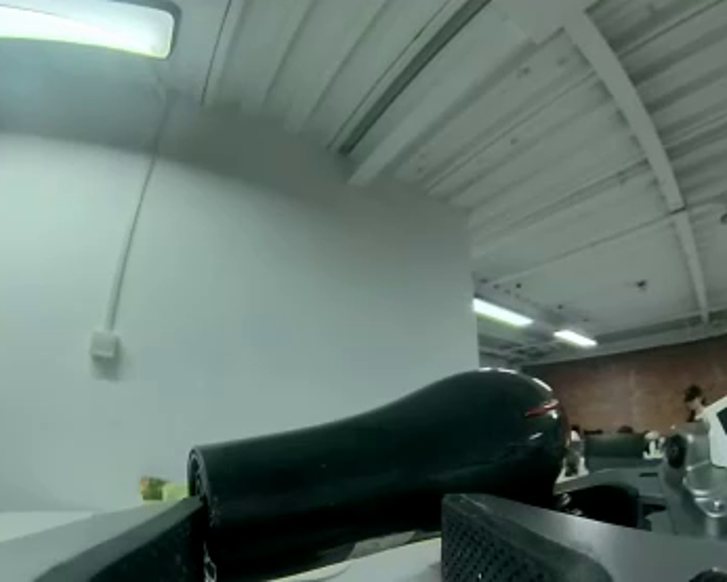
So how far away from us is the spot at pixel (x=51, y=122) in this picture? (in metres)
0.990

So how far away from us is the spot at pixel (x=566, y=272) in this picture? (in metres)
3.190

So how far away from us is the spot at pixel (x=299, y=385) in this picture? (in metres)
1.270

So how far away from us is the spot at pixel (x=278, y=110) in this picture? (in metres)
1.575

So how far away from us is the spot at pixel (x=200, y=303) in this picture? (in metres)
1.151

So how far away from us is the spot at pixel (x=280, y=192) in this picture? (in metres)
1.535

